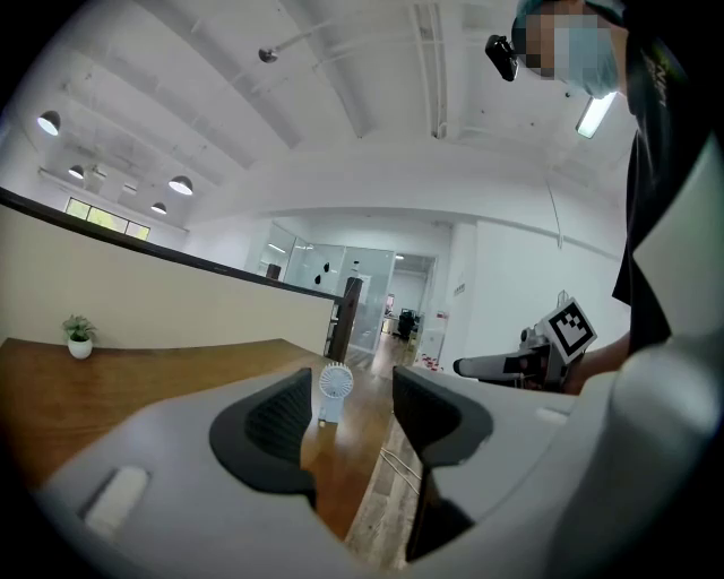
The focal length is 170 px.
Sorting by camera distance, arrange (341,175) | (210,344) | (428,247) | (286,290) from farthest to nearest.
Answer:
(428,247) → (341,175) → (286,290) → (210,344)

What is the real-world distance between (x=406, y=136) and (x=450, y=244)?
2.295m

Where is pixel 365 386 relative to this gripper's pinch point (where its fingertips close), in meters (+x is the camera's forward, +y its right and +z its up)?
(0.417, 0.016, -0.281)

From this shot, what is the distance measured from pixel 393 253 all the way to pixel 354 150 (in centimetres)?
225.1

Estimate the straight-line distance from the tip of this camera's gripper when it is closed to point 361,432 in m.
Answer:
0.312

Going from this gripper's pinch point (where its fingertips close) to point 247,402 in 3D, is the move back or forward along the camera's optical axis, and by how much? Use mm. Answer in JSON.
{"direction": "back", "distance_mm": 49}

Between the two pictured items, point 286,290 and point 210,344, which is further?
point 286,290

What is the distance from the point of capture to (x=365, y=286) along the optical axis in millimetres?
3922

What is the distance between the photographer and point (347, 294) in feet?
6.260

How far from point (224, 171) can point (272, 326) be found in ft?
16.323

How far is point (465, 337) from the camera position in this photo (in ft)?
4.822

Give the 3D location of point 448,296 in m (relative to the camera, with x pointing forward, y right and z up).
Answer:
(2.826, 1.595, -0.173)

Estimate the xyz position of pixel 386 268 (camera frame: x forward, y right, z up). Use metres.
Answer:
(3.837, 0.628, 0.424)

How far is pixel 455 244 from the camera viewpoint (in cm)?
296.9

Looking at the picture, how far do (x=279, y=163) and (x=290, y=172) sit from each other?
1.888 ft

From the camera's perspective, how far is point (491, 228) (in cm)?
152.4

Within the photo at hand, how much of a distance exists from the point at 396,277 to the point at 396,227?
1517 millimetres

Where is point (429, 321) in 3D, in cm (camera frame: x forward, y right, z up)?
(272.3, 118.8, -58.4)

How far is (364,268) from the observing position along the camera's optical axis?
4001 mm

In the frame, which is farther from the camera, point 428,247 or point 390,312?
point 390,312

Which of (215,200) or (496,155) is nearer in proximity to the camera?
(496,155)

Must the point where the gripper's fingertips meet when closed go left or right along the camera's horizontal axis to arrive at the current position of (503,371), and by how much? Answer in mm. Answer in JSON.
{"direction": "right", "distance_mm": 170}

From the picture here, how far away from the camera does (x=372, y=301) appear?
380.8cm

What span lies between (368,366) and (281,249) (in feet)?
11.029

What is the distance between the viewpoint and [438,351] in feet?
8.052

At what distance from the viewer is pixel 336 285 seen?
13.586 feet

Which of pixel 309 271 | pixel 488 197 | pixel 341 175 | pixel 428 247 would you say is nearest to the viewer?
pixel 488 197
